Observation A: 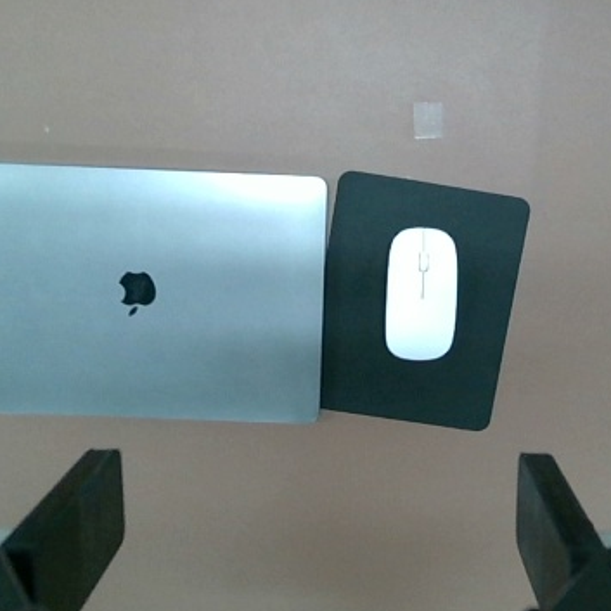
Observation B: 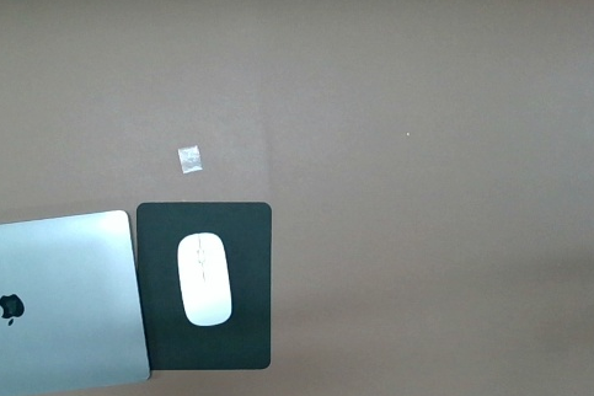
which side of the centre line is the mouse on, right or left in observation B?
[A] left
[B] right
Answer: [A]
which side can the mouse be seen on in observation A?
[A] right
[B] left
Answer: [A]
